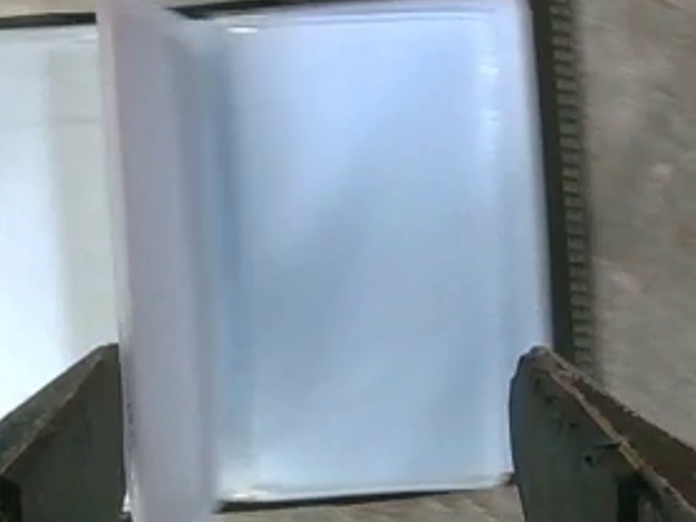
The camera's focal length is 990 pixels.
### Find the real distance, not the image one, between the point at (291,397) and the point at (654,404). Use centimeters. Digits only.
7.9

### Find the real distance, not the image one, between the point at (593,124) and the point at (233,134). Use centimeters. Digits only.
7.4

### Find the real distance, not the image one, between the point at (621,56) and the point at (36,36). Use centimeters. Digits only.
11.8

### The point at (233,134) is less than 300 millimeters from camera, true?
yes

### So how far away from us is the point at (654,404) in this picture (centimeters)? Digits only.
21.3

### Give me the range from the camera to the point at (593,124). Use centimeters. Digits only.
20.5

